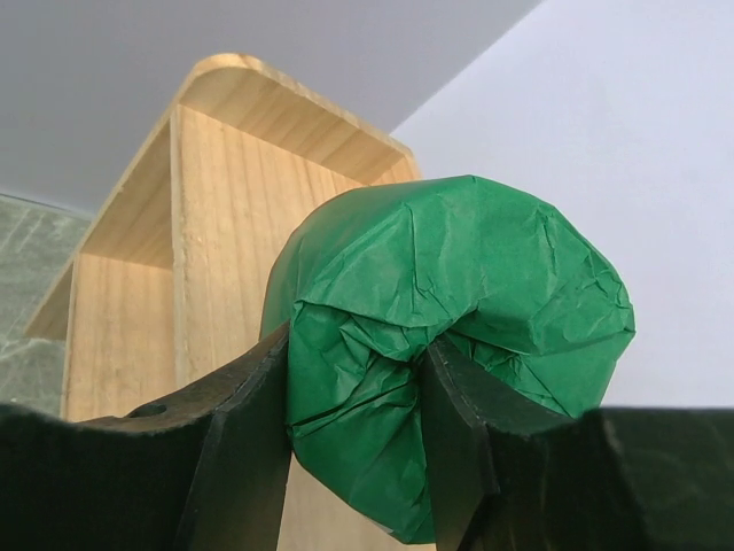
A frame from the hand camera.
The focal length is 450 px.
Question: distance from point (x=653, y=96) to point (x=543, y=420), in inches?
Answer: about 17.4 inches

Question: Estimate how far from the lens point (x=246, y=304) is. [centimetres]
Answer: about 26.7 centimetres

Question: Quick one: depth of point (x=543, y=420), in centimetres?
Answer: about 7.0 centimetres

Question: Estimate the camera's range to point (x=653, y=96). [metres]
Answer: about 0.404 metres

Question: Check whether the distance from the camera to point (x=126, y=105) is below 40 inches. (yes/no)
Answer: yes

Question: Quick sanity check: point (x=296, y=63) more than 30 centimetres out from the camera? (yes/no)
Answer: yes

